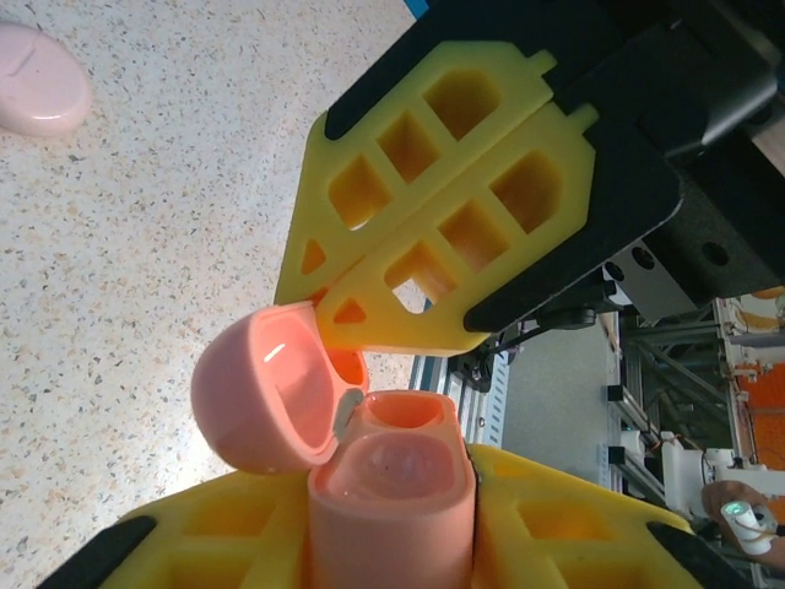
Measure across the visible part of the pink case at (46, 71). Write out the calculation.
Real size ≈ 4.6 cm
Edge pixels: (46, 34), (46, 136)
Size in the image = 136 − 34 = 102 px
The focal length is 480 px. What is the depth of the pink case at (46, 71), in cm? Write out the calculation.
Distance from the camera = focal length × real size ÷ size in the image = 480 × 4.6 ÷ 102 = 21.6 cm
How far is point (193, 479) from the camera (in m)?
0.26
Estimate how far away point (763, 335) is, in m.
3.03
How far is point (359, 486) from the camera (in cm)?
6.2
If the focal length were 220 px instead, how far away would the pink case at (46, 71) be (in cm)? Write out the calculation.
Distance from the camera = focal length × real size ÷ size in the image = 220 × 4.6 ÷ 102 = 9.9 cm
